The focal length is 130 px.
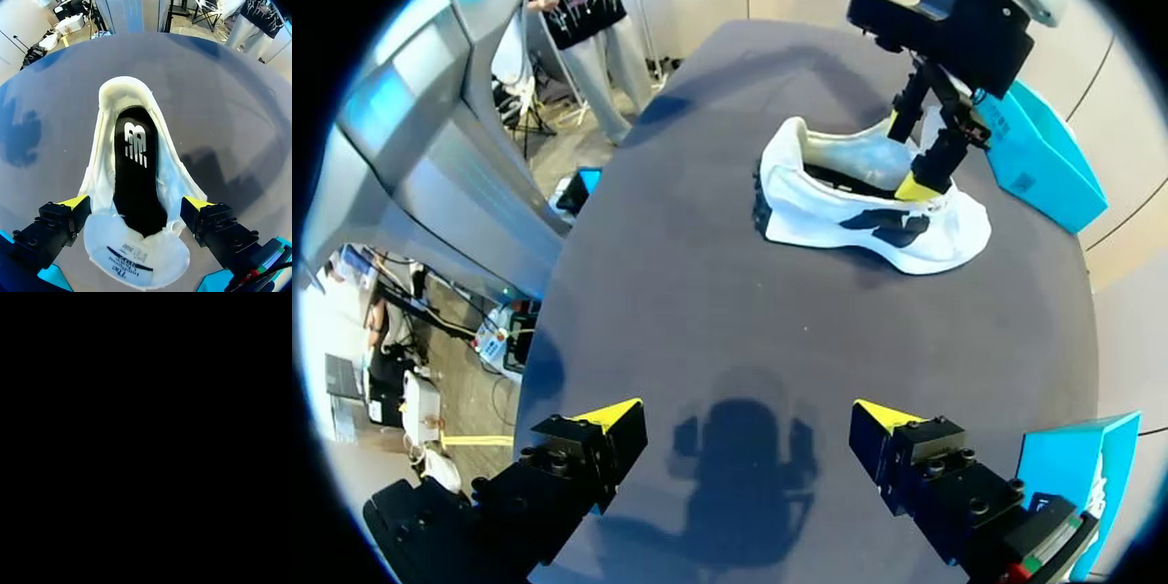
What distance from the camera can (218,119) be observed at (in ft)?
0.705

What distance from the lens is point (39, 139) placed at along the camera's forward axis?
209 mm

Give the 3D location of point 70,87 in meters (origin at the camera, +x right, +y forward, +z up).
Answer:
(-0.159, 0.221, 0.128)

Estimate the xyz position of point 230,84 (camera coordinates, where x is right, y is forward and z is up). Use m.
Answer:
(0.196, 0.224, 0.140)

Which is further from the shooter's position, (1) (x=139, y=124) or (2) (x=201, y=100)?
(2) (x=201, y=100)

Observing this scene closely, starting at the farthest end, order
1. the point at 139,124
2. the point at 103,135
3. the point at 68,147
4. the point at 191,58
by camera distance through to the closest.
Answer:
the point at 191,58 > the point at 68,147 > the point at 139,124 > the point at 103,135

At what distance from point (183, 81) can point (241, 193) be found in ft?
0.843

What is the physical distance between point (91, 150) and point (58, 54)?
1.046ft

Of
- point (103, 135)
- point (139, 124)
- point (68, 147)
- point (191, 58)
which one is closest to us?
point (103, 135)

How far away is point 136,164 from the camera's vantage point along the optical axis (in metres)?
0.167

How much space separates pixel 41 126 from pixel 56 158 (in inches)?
3.49

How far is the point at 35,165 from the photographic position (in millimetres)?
203

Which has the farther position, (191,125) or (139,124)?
(191,125)

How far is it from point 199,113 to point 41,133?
327 mm

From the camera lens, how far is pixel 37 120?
0.214m

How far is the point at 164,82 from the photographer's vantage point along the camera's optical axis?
0.221 meters

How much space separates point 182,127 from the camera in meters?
0.212

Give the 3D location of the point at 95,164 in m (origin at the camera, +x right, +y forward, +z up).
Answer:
(-0.049, 0.118, -0.018)

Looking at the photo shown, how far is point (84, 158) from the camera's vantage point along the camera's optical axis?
206mm

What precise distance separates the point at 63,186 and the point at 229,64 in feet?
1.566

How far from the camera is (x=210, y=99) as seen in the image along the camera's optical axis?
0.219 metres

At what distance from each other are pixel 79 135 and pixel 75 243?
0.234m
